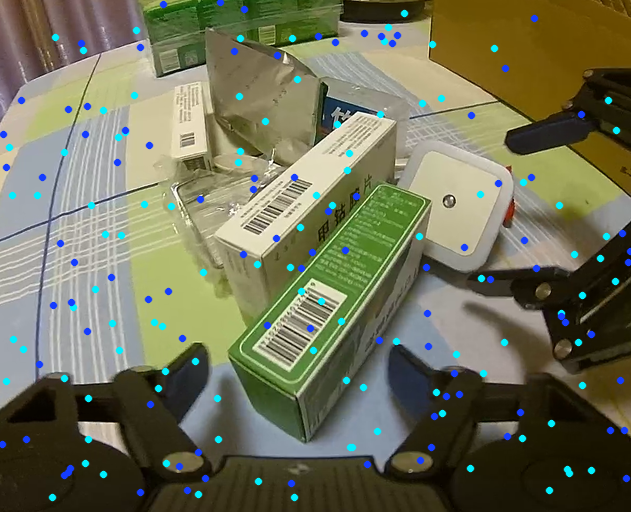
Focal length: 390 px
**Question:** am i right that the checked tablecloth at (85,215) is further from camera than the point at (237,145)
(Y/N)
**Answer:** N

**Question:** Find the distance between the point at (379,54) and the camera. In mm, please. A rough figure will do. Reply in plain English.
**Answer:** Along the camera's viewing axis, the point at (379,54) is 451 millimeters out.

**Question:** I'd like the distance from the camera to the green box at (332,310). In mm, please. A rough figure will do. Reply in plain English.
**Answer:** From the look of it, the green box at (332,310) is 140 millimeters from the camera.

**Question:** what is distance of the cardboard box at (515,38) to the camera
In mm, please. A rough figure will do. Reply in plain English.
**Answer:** Relative to the camera, the cardboard box at (515,38) sits at a depth of 311 millimeters.

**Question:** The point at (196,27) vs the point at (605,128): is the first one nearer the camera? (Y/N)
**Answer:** N

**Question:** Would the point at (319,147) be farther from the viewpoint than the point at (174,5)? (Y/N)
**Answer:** N

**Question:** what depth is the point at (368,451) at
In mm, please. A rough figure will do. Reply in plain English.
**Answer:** The camera sees the point at (368,451) at a depth of 156 millimeters.

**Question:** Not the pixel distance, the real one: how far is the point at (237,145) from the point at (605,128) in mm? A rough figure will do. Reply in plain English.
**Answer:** The point at (605,128) lies at a distance from the point at (237,145) of about 274 millimeters.

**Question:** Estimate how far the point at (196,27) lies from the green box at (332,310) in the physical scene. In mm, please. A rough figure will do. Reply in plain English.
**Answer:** Between the green box at (332,310) and the point at (196,27), the distance is 427 millimeters.

